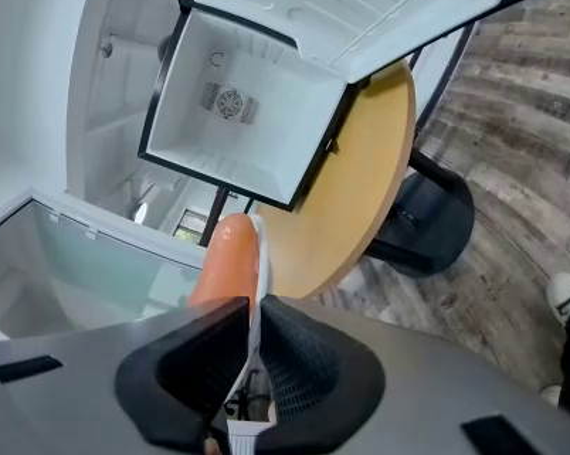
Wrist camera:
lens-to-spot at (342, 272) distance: 40.7 centimetres.
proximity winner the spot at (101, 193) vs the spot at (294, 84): The spot at (294, 84).
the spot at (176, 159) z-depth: 48.6 centimetres.
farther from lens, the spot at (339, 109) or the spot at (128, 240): The spot at (128, 240).
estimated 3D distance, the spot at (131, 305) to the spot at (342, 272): 195.4 centimetres.
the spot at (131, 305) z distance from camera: 158.3 centimetres.
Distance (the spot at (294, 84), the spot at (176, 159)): 44.5 centimetres.
